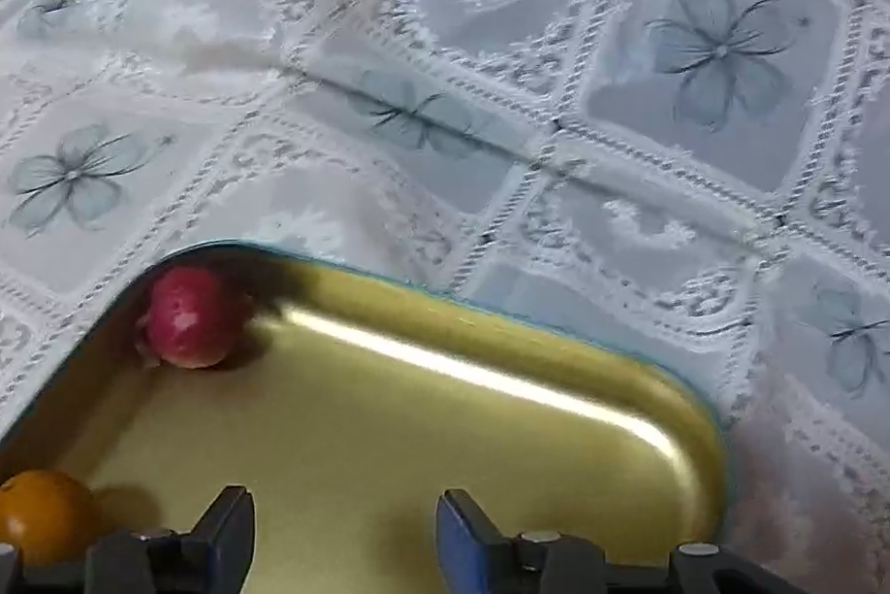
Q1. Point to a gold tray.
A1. 429,429

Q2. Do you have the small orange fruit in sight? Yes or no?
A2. yes

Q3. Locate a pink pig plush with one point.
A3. pink pig plush not found

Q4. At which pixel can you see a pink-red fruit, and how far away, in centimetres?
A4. 193,329, 24.2 centimetres

